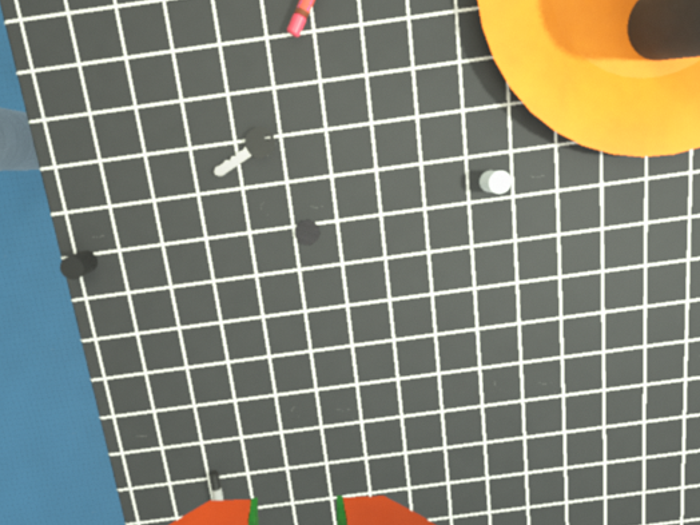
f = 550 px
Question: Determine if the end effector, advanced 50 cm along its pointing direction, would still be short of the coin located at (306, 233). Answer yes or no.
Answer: no

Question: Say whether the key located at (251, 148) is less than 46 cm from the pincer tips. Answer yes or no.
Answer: yes

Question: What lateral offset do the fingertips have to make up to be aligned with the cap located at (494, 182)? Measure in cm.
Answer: right by 13.8 cm

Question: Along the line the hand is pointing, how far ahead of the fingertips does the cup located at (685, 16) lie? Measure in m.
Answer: 0.224 m

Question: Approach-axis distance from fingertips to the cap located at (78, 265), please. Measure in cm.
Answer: 27.6 cm

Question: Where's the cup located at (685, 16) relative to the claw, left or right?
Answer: right

